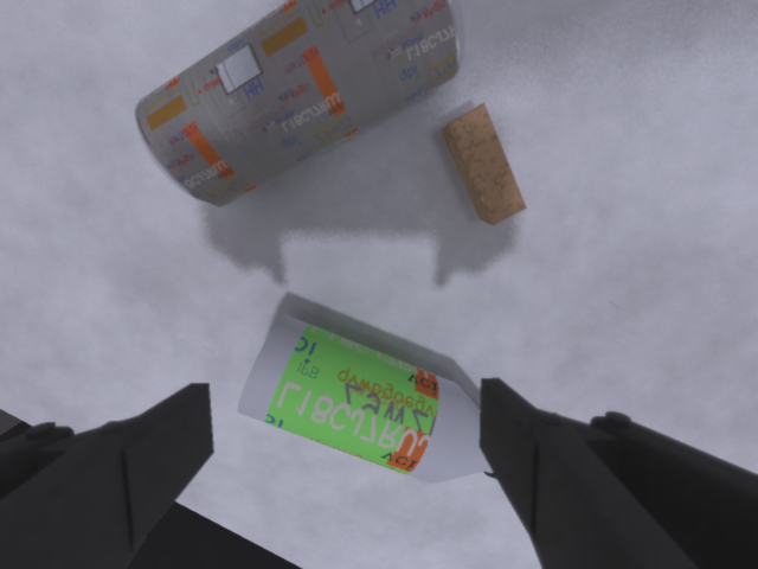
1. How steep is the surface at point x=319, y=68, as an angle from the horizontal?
14 degrees
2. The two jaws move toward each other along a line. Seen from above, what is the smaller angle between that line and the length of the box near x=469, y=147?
62 degrees
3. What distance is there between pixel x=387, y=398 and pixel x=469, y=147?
129mm
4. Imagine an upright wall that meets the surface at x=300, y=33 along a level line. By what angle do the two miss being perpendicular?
14 degrees
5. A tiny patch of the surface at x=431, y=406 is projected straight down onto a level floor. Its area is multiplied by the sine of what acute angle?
33 degrees
